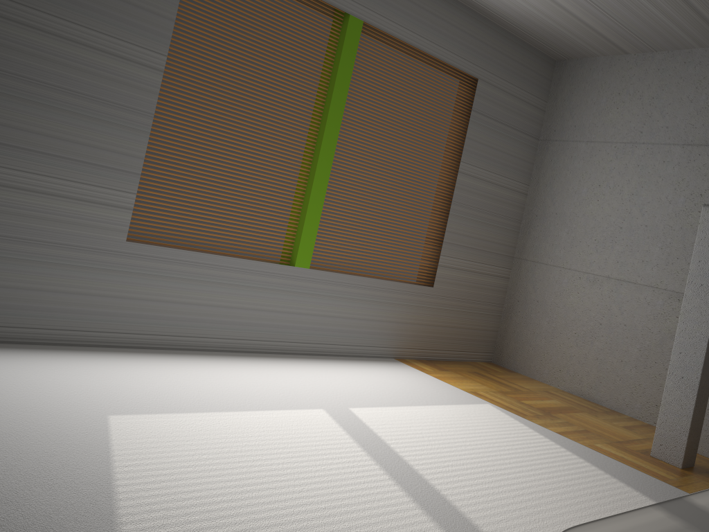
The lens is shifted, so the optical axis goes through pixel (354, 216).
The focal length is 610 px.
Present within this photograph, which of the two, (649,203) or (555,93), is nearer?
(649,203)

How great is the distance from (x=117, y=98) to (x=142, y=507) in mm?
2411

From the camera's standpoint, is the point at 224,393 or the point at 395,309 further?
the point at 395,309

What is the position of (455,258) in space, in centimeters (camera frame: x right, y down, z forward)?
(93, 39, 566)

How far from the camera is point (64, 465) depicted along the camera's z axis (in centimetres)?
219

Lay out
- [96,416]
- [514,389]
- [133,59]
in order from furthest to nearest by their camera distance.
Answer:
1. [514,389]
2. [133,59]
3. [96,416]

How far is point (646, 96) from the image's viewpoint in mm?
5447

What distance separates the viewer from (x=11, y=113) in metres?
3.29

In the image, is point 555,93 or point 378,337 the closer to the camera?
point 378,337

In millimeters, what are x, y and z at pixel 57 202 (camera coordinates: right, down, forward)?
(-1692, -82, 3492)

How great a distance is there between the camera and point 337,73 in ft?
15.0

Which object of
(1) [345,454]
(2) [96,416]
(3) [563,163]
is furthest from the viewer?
(3) [563,163]

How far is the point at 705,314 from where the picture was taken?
12.8ft

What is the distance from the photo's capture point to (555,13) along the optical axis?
5.10m

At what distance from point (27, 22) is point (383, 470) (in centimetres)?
294

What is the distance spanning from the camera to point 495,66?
5670mm

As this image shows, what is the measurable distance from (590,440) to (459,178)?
8.01ft

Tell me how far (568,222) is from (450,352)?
167cm

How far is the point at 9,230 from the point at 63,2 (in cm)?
129

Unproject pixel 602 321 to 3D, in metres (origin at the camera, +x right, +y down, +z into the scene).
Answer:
(2.18, 0.92, 5.40)

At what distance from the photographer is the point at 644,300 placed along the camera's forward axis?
5.15 m

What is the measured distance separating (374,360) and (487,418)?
1254 millimetres

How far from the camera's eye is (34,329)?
350cm
